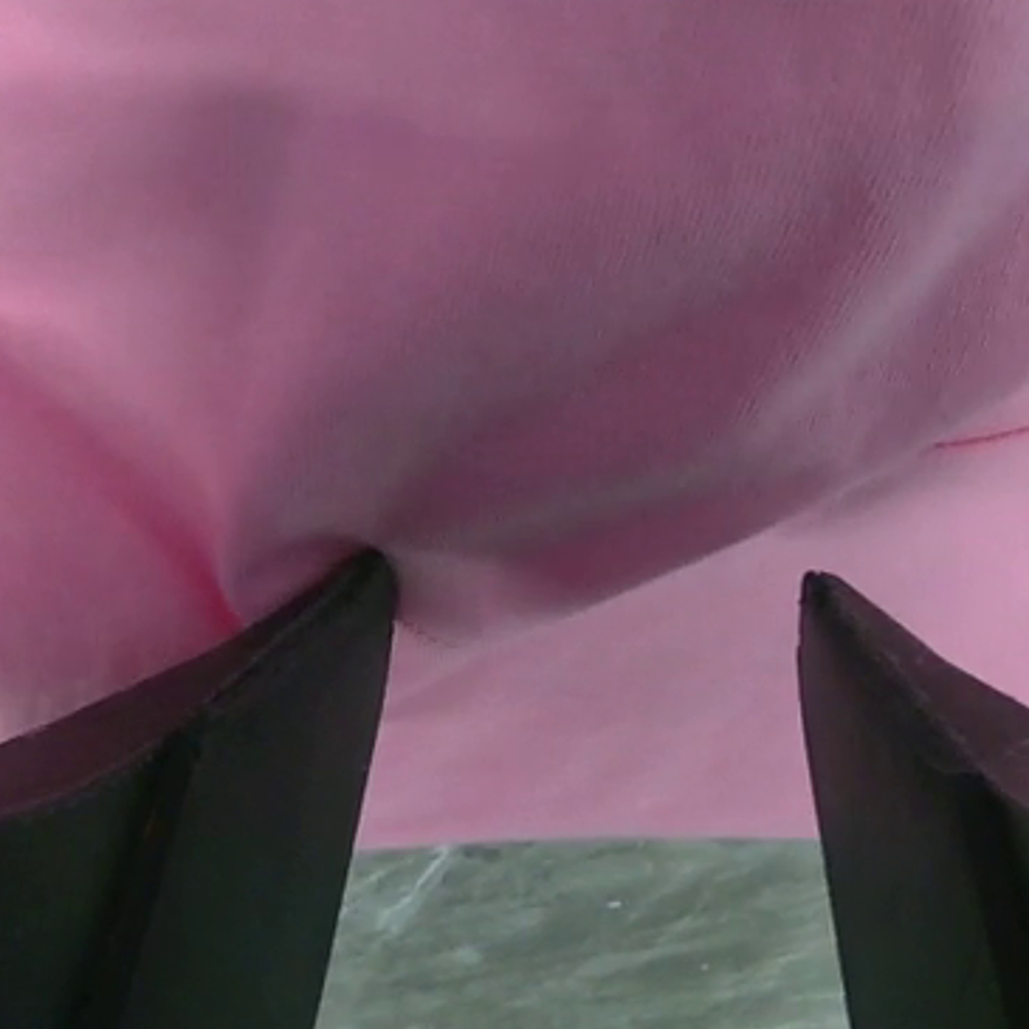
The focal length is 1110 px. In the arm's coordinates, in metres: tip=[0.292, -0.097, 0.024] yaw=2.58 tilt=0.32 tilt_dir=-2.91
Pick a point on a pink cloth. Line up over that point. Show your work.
Pink cloth: pixel (613, 198)
Where the gripper would land: (586, 570)
Error right in the picture ≈ 0.004 m
Error up in the picture ≈ 0.056 m
Picture right, in the arm's axes = (cos(yaw), sin(yaw)) = (cos(2.58), sin(2.58)) = (-0.846, 0.533)
Picture up, in the arm's axes = (-sin(yaw), cos(yaw)) = (-0.533, -0.846)
Move = error right × picture right + error up × picture up = 0.004 × (-0.846, 0.533) + 0.056 × (-0.533, -0.846) = (-0.033, -0.045) m
New position = tip + move = (0.292, -0.097) + (-0.033, -0.045) = (0.259, -0.142) m
Length of the move = √((-0.033)² + (-0.045)²) = 0.056 m
Already lined up (within 0.02 m)? 0.056 ≥ 0.02, so no
